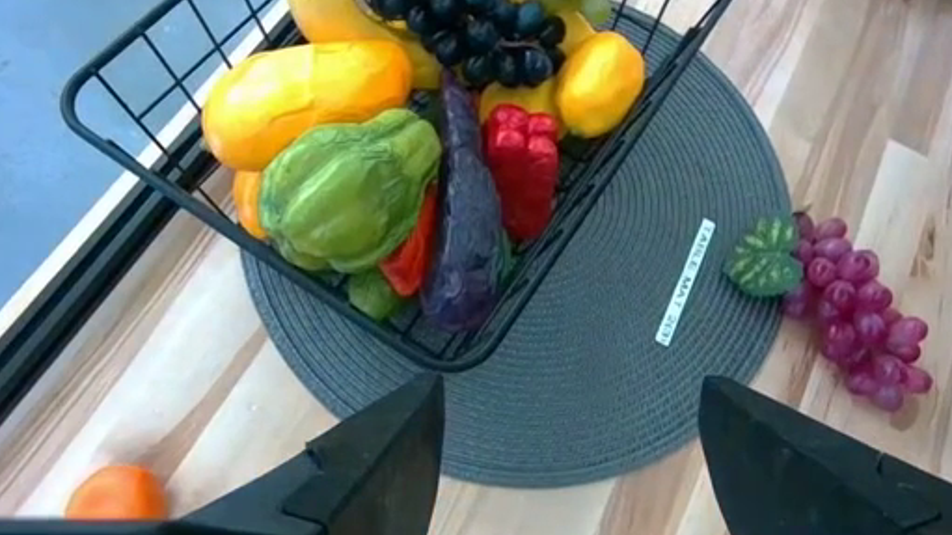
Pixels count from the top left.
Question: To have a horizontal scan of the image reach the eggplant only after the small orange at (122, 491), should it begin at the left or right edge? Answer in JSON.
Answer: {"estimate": "left"}

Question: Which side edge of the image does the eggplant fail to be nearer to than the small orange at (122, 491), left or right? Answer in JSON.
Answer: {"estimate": "left"}

